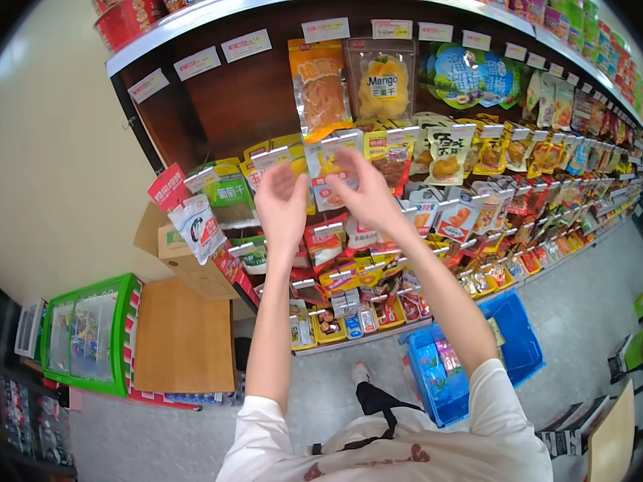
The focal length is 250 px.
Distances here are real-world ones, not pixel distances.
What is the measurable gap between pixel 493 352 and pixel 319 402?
1.245m

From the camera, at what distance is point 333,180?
36.0cm

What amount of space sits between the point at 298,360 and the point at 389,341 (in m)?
0.610

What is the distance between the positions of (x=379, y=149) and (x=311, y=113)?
0.199m

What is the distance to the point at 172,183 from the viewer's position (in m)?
0.491

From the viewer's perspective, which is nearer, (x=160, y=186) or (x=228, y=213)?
(x=160, y=186)

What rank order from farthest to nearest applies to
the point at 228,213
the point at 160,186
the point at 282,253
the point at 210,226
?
the point at 228,213, the point at 210,226, the point at 160,186, the point at 282,253

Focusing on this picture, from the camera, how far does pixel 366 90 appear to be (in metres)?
0.485

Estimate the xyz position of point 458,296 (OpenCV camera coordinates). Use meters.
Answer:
(0.192, 0.076, 0.300)

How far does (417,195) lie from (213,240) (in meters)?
0.686

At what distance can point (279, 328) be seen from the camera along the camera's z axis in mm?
340

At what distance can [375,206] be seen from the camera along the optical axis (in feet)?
1.090

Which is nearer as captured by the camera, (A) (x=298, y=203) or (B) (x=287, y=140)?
(A) (x=298, y=203)

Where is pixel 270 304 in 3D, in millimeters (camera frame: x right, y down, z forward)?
(-71, 89, 333)

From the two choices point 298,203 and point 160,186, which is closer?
point 298,203

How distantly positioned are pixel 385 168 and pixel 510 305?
0.878m

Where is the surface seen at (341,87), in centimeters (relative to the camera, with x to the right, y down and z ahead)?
(4.5, -36.1, 49.8)

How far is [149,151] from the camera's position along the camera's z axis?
1.374 ft

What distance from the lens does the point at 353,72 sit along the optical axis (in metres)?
0.462

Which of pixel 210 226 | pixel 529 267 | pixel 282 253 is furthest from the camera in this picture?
pixel 529 267

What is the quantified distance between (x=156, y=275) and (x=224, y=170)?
2.966 ft

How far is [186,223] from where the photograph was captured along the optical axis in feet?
1.803

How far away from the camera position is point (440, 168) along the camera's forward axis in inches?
25.36
